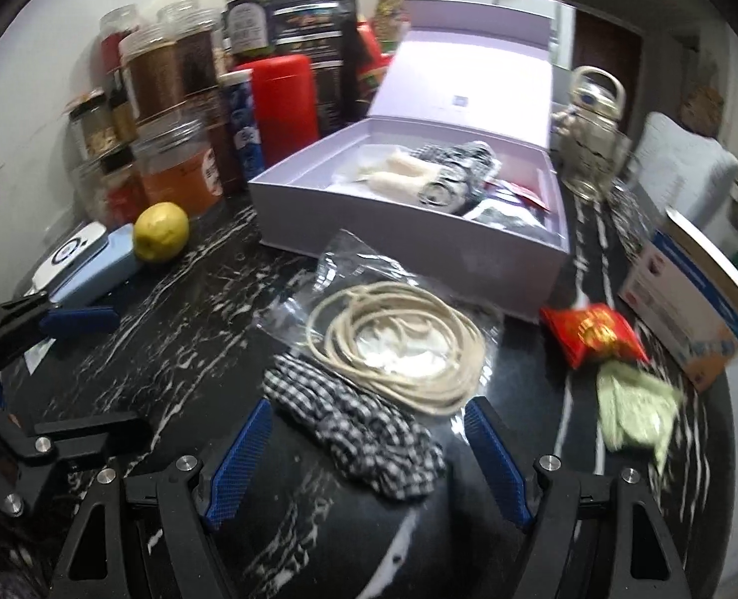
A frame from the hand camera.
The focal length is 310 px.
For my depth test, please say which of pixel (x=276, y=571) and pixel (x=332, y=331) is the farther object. pixel (x=332, y=331)
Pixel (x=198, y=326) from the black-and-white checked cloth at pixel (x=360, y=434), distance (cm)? 14.0 cm
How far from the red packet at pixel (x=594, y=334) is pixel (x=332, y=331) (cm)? 14.7 cm
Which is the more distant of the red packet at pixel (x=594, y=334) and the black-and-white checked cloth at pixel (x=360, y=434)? the red packet
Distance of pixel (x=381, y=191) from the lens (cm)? 20.7 cm
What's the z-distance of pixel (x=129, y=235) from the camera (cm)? 23.0 cm
